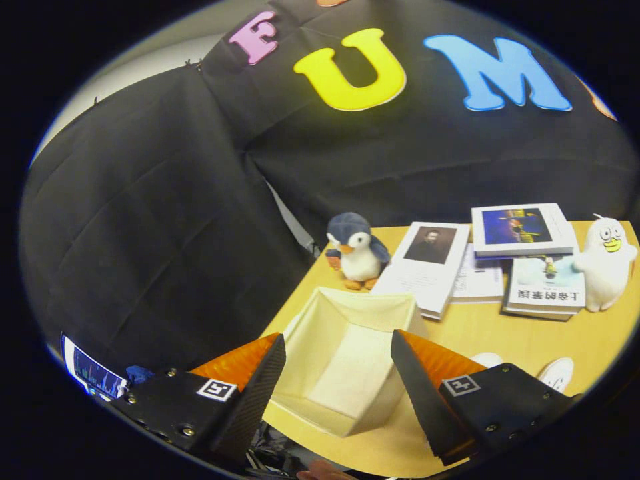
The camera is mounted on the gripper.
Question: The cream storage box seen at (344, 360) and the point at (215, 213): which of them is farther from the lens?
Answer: the point at (215, 213)

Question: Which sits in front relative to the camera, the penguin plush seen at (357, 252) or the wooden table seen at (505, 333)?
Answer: the wooden table

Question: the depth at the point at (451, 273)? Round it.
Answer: 0.39 metres

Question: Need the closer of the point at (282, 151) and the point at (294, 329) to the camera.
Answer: the point at (294, 329)

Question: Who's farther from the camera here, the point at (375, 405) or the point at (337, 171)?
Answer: the point at (337, 171)

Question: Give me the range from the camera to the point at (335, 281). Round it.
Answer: 0.69 metres

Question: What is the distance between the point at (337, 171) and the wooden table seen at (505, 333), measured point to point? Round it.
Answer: 0.80 metres

